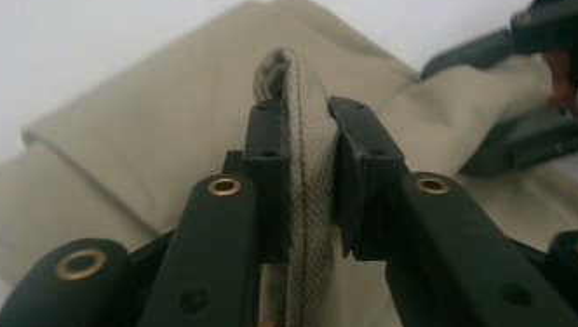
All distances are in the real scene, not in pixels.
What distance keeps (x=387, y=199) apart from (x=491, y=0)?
0.260 m

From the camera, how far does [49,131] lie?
13.3 cm

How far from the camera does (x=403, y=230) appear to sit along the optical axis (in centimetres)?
7.2

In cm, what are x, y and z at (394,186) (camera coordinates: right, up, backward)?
(2.2, -0.5, -7.9)

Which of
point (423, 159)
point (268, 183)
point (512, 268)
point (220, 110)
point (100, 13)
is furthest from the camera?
point (100, 13)

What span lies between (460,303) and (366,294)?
7.7cm

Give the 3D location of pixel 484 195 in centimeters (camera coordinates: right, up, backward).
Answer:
(8.6, -1.4, -16.5)

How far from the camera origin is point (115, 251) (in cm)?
6.1

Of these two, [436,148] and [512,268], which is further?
[436,148]

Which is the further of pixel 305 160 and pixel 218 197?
pixel 305 160

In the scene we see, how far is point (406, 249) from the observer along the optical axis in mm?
71

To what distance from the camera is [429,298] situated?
6.2 centimetres

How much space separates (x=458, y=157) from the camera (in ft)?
0.426

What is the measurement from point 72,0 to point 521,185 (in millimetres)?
250

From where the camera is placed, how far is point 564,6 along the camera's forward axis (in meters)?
0.153

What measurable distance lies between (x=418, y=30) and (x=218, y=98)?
0.467ft

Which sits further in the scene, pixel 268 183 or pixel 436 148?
pixel 436 148

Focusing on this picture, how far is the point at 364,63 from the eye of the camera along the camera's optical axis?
0.672 ft

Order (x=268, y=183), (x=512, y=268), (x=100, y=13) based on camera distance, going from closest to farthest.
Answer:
(x=512, y=268)
(x=268, y=183)
(x=100, y=13)

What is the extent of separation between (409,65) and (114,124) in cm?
16.0

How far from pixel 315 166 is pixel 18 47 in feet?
0.576

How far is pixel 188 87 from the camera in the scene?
16.9 cm

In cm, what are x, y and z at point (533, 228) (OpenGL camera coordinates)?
(10.5, -2.8, -16.3)
